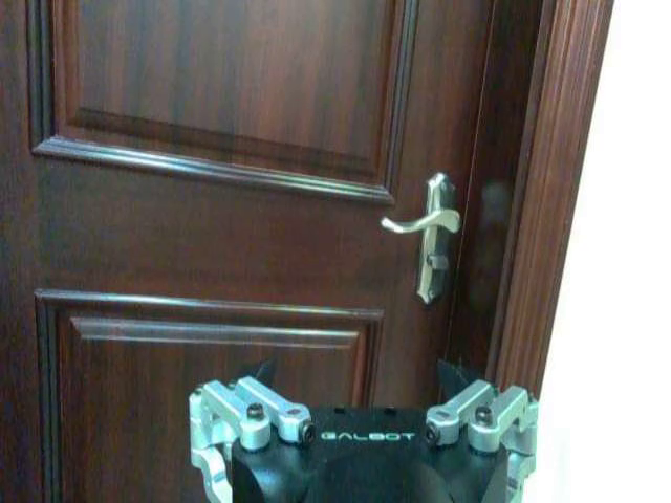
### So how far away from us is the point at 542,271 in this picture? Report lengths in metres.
0.438

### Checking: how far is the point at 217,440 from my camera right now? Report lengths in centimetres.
15.4

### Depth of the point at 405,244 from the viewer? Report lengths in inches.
20.4

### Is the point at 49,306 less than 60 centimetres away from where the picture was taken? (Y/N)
Y

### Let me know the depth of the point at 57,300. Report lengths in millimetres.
428

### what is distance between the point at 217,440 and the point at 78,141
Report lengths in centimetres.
39.6

